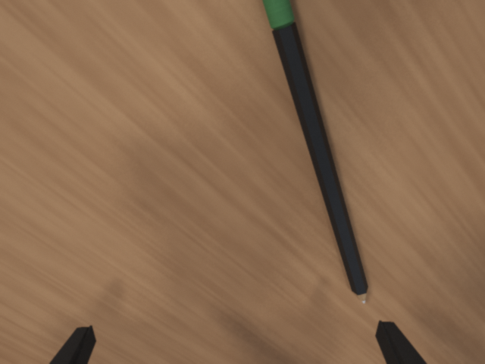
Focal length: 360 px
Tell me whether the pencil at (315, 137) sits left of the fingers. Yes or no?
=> no
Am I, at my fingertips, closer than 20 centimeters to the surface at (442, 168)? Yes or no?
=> yes
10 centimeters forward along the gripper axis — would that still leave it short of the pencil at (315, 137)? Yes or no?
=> no
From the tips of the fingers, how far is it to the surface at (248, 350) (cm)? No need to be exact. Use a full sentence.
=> From the end effector fingertips to the surface at (248, 350) it is 9 centimeters.
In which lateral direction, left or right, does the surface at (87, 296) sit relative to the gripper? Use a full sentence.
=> Compared with the jaws, the surface at (87, 296) is off to the left.
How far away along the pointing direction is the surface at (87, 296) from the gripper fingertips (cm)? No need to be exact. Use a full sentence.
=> Along the gripper's pointing direction, the surface at (87, 296) lies ahead of the fingertips by 5 centimeters.
